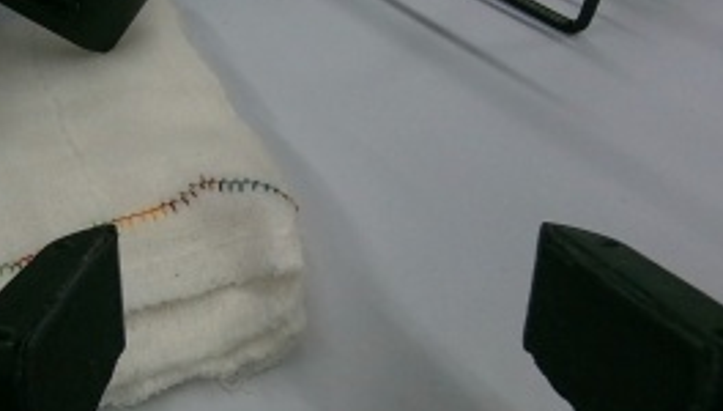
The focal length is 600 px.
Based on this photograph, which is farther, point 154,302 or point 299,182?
point 299,182

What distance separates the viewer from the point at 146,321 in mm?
134

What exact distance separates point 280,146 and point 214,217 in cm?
4.3

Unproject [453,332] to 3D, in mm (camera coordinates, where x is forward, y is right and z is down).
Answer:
(147, 21, 31)

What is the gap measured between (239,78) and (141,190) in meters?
0.064

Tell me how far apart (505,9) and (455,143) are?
63 millimetres

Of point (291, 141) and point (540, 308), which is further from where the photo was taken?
point (291, 141)

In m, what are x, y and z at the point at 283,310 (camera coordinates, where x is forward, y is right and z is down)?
(0.143, -0.019, 0.026)

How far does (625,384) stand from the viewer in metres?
0.080

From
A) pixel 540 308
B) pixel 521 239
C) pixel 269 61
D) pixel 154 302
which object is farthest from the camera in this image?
pixel 269 61

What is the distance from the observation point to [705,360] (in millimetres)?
68

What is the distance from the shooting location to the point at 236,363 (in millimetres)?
140

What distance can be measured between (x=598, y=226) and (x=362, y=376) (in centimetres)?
7.4

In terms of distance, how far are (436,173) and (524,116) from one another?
0.034 meters

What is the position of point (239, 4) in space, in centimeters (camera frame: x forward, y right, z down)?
(21.7, -4.5, -7.4)

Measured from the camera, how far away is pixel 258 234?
14.1cm

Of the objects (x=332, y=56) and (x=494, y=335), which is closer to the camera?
(x=494, y=335)

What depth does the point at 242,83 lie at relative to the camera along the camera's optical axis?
0.194m

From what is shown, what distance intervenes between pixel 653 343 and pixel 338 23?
16.3 centimetres

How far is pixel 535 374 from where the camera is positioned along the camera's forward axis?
0.466 feet

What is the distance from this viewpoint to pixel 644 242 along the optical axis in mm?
162

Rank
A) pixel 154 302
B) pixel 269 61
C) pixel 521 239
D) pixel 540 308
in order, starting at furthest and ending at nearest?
pixel 269 61
pixel 521 239
pixel 154 302
pixel 540 308

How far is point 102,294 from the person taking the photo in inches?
3.24
